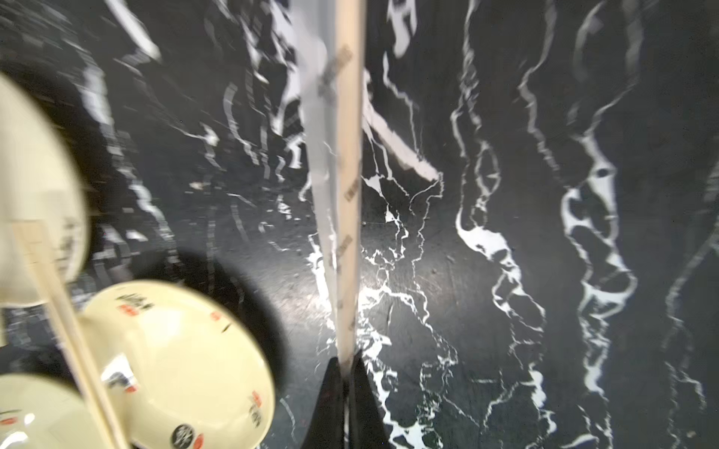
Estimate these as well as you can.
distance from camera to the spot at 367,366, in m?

roughly 0.086 m

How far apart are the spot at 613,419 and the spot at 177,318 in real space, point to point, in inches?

roughly 12.2 in

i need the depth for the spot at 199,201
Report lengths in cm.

roughly 16.1 cm

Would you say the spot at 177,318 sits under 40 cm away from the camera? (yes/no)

yes

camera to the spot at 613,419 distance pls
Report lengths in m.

roughly 0.170 m

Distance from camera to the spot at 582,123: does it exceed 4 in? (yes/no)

yes

